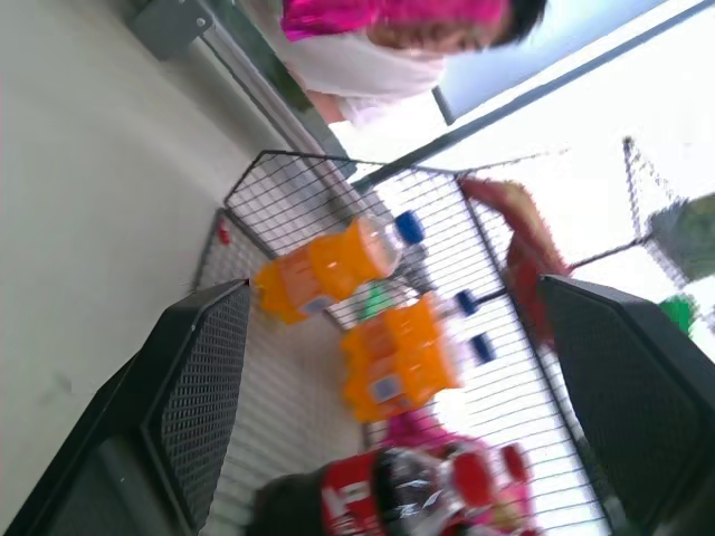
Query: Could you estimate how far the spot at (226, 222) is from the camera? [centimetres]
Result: 40.2
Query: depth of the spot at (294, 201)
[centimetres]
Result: 57.0
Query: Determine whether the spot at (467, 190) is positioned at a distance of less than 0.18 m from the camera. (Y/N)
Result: N
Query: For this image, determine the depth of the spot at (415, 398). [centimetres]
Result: 42.4
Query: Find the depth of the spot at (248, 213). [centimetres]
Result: 44.8
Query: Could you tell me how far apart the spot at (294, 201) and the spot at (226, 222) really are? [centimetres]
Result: 17.8
